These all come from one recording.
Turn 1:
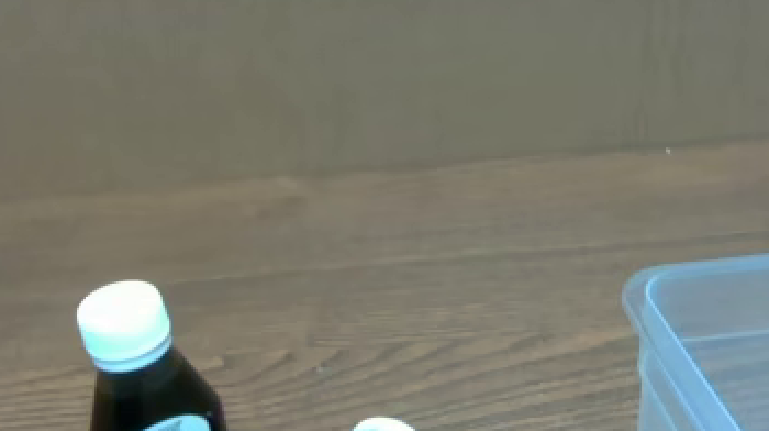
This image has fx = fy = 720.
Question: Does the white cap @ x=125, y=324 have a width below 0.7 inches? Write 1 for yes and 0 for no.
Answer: 0

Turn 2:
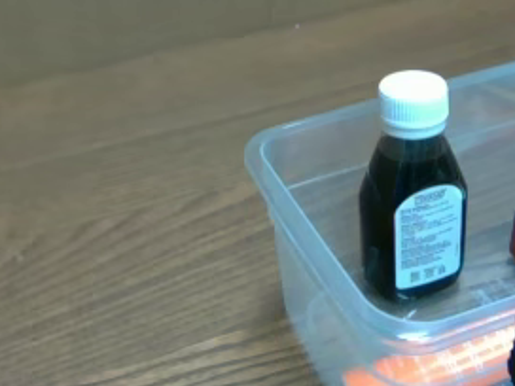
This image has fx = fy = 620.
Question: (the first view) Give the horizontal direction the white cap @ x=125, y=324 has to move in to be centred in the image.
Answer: right

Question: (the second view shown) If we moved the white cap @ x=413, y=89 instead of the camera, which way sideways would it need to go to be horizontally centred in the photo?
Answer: left

